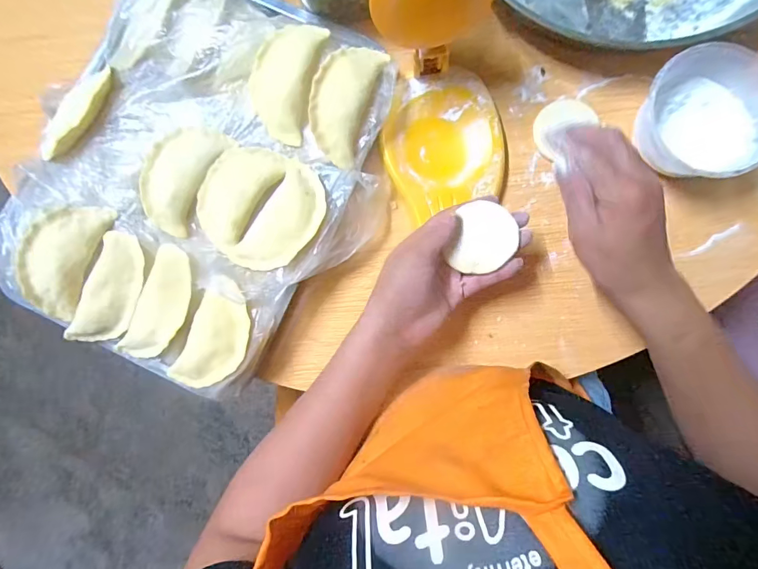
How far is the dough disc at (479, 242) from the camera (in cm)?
35.7
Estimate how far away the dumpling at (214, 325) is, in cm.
38.1
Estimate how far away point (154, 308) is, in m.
0.374
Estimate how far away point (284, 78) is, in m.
0.380
